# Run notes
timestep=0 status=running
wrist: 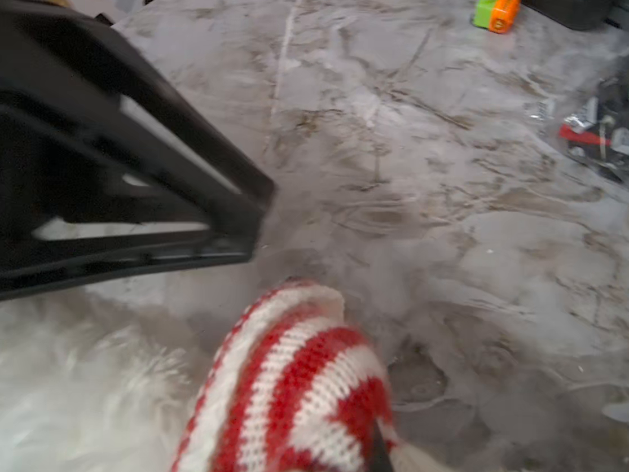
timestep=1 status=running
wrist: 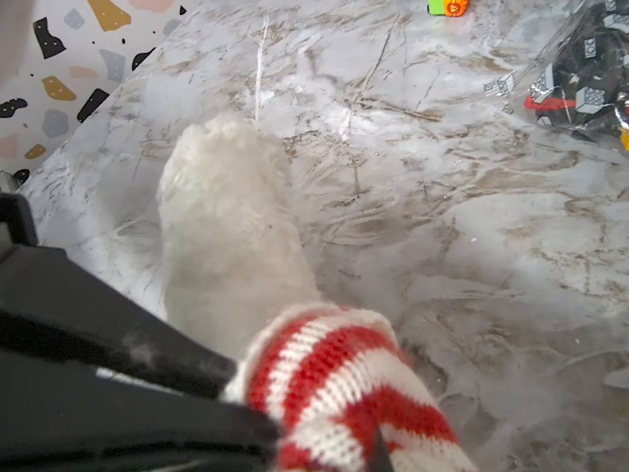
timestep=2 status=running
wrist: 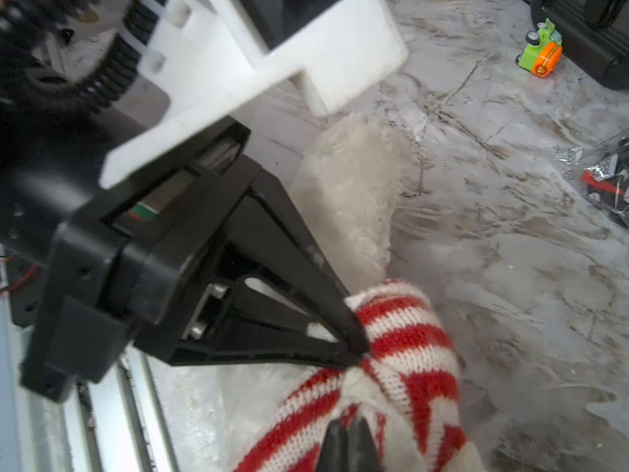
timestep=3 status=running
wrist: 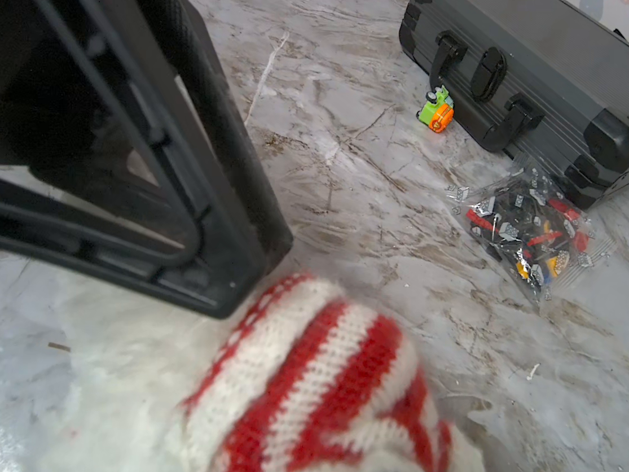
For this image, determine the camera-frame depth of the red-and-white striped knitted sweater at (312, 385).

approx. 0.077 m

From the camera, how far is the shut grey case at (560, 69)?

approx. 0.354 m

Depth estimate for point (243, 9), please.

approx. 0.521 m

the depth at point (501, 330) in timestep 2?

approx. 0.260 m

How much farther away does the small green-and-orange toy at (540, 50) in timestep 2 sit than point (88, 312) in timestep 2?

approx. 0.248 m

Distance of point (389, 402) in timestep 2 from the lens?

approx. 0.130 m

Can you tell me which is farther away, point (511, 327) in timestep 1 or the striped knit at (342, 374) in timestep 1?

point (511, 327) in timestep 1

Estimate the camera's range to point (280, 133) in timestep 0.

approx. 0.332 m

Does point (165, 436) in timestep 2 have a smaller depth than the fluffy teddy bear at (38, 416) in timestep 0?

no

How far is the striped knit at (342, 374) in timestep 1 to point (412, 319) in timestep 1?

approx. 0.156 m

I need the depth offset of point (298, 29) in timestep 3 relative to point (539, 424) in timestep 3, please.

approx. 0.258 m

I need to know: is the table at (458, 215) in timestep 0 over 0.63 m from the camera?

no

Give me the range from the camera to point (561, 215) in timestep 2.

approx. 0.292 m

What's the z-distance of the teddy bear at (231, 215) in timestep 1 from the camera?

approx. 0.162 m

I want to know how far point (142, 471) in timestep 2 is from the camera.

approx. 0.261 m

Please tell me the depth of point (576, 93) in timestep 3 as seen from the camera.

approx. 0.341 m

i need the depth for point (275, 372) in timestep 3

approx. 0.080 m

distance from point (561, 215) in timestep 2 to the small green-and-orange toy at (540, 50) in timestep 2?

approx. 0.165 m

